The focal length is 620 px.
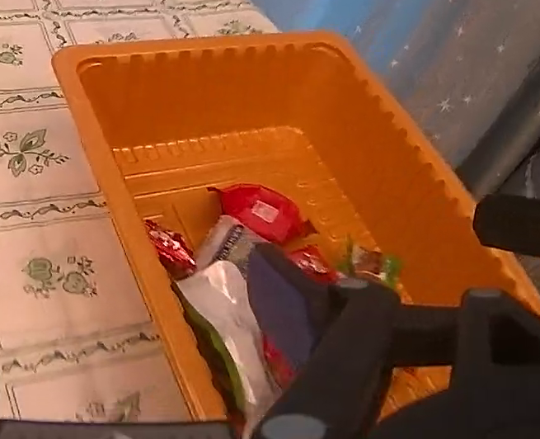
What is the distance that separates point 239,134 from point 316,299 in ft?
1.062

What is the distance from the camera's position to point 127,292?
1.052 ft

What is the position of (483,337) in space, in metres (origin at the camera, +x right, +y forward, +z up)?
(0.033, 0.088, -0.018)

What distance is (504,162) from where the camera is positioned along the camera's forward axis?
1321 mm

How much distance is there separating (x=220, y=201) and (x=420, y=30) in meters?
0.909

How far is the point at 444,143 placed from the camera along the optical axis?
1.270 metres

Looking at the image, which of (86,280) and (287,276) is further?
(86,280)

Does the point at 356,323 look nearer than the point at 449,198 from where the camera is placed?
Yes

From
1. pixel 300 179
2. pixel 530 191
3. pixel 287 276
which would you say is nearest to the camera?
pixel 287 276

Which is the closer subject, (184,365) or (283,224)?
(184,365)

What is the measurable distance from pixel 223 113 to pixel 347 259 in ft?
0.419

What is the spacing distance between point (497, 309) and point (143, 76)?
11.62 inches

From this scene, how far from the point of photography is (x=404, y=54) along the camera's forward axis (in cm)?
117.6

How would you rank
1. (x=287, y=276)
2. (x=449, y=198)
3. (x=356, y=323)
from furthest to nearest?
(x=449, y=198), (x=287, y=276), (x=356, y=323)

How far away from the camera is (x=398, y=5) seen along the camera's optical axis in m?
1.085

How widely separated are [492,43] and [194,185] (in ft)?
2.995

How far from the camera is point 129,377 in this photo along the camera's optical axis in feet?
0.959

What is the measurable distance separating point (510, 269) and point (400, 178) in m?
0.096

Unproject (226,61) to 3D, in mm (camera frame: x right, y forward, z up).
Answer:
(-27, 380, 99)

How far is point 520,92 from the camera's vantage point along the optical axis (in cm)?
121.4

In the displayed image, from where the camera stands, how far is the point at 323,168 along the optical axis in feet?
1.425

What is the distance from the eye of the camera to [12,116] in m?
0.357

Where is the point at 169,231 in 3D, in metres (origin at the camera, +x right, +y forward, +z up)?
(-0.054, 0.331, -0.007)
